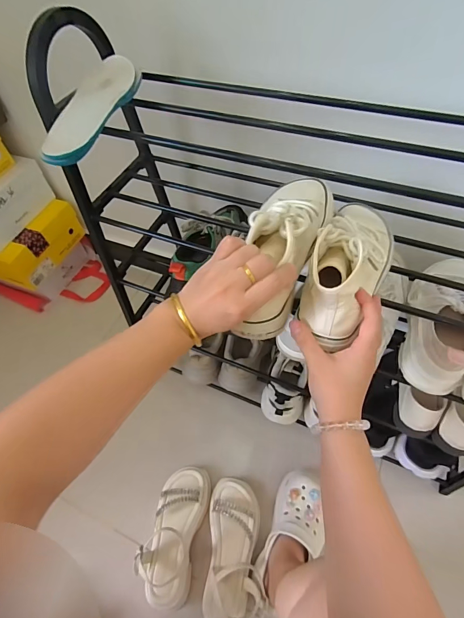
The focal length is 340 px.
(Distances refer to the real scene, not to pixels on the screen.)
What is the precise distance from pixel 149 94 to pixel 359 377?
563mm

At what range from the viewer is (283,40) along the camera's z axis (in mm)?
815

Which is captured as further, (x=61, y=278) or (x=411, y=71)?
(x=61, y=278)

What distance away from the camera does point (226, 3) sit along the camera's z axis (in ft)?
2.513

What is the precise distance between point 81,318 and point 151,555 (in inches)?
32.53

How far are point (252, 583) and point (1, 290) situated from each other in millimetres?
1087

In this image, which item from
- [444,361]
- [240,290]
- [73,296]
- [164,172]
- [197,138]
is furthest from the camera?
[73,296]

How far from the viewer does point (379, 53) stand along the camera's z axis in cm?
76.0

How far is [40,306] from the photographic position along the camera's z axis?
43.99 inches

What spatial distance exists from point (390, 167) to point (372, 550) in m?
0.553

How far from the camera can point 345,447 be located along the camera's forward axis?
30.6 centimetres

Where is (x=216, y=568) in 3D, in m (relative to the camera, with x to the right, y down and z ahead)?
(-0.029, 0.485, 0.637)

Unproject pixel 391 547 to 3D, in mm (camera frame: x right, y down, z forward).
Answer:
(126, 190, 271)

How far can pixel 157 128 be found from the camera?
24.50 inches

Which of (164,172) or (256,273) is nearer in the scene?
(256,273)

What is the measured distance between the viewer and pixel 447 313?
19.46 inches

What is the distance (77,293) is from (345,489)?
996mm

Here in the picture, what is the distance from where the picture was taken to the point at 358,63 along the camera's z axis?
2.572 feet

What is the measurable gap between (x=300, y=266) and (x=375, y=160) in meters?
0.329

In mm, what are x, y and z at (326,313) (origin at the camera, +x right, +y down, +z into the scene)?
(95, 4, 345)

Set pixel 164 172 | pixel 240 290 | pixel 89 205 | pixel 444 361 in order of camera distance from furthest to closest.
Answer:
pixel 164 172 → pixel 89 205 → pixel 444 361 → pixel 240 290

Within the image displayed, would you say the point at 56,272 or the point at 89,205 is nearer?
the point at 89,205

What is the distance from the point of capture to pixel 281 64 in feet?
2.768
